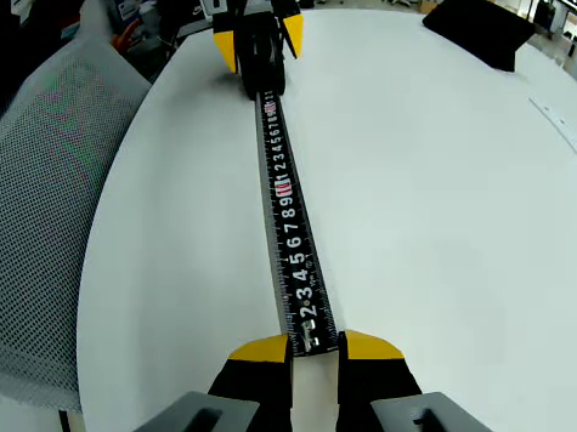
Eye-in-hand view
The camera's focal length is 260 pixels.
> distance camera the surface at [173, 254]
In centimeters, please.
16.3 centimeters
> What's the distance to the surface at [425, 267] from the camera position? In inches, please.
5.4 inches
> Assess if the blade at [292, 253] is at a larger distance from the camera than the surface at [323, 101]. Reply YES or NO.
NO
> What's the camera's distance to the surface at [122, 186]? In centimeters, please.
20.8 centimeters
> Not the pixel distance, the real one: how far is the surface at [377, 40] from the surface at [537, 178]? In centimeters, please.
30.3 centimeters
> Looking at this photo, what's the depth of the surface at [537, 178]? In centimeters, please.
15.8 centimeters
